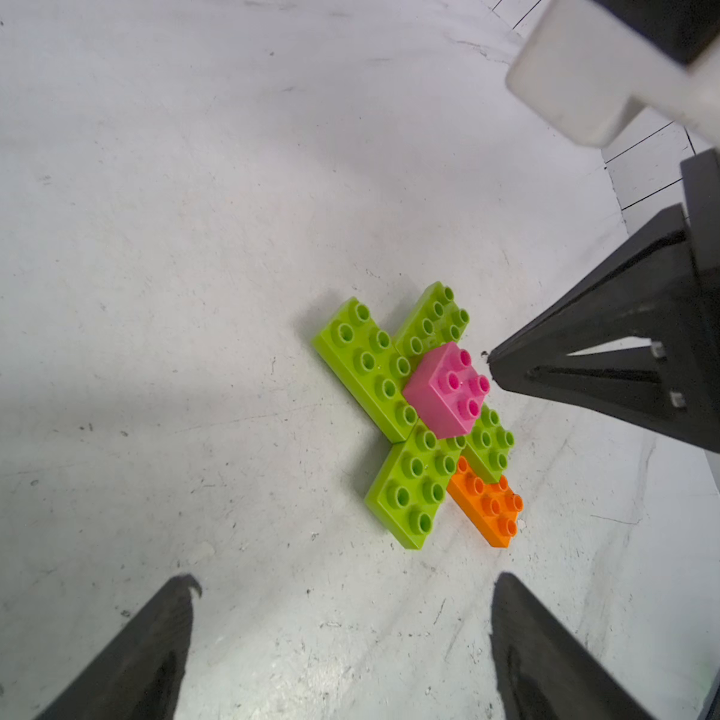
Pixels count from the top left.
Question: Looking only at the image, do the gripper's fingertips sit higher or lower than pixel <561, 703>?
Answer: Higher.

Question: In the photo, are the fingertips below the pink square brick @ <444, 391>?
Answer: Yes.

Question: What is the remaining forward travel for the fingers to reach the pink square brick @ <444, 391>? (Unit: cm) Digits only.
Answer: 10.0

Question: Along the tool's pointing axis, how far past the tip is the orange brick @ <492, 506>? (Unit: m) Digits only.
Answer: 0.104

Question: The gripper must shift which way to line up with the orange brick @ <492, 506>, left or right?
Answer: right

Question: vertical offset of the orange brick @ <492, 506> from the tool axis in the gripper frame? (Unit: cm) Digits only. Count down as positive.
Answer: 8.1

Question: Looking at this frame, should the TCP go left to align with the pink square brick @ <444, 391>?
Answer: No.

